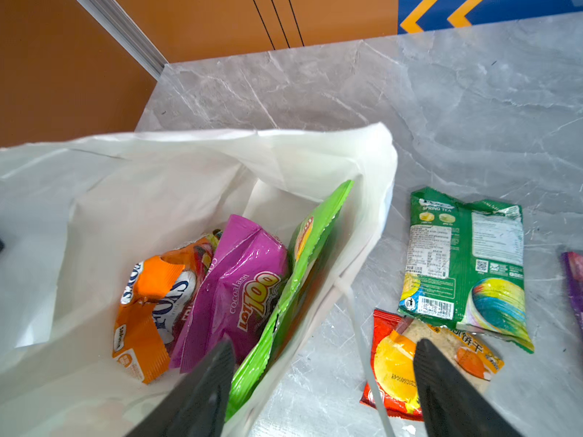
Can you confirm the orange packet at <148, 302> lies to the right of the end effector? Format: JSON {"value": false}
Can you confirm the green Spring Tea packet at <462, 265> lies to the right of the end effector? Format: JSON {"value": true}
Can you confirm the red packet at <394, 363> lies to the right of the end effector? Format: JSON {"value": true}
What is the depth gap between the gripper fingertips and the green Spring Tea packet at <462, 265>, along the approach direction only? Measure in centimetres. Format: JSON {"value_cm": 16.2}
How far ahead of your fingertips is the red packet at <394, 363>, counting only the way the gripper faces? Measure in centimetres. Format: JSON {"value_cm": 11.2}
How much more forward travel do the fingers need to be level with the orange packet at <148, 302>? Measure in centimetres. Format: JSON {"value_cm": 9.8}
